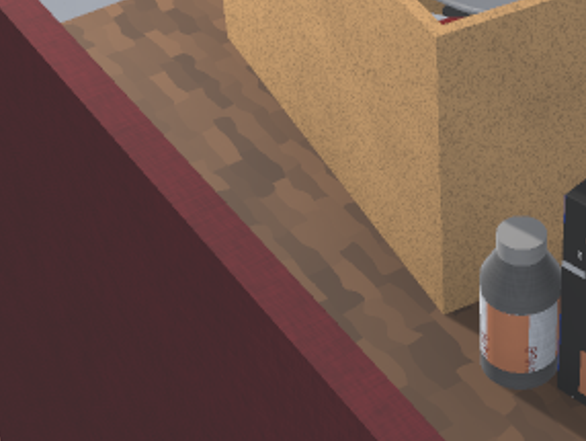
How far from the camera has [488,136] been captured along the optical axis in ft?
2.90

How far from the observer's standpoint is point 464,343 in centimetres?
94.1

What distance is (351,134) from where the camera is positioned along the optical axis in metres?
1.02

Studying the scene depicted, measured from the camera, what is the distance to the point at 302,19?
1.03 metres

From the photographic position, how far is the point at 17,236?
99.7cm

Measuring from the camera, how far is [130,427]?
91.8 centimetres

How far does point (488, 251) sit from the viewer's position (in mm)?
945

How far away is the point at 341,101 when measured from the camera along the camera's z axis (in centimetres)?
101.3

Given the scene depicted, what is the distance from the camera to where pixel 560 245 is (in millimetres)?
972
